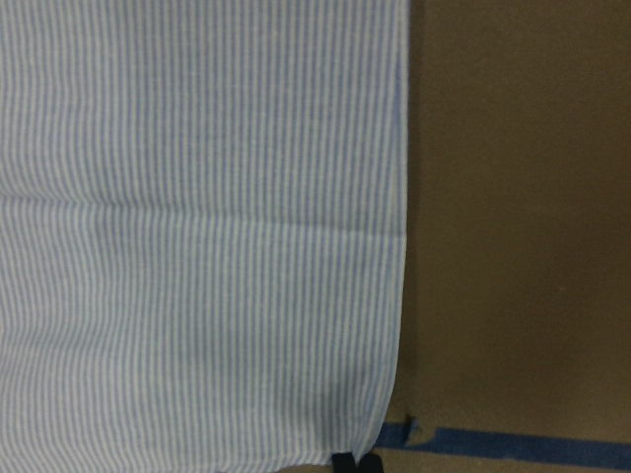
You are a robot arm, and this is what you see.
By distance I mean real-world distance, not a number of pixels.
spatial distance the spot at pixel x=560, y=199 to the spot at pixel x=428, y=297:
0.047 m.
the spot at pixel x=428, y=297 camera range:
0.141 m.
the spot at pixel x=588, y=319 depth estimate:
0.138 m.
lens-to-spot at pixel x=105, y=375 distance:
0.153 m.
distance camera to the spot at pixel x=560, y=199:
0.130 m.
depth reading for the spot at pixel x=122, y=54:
0.132 m.
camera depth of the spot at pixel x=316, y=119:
0.130 m.
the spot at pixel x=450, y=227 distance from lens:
0.135 m.
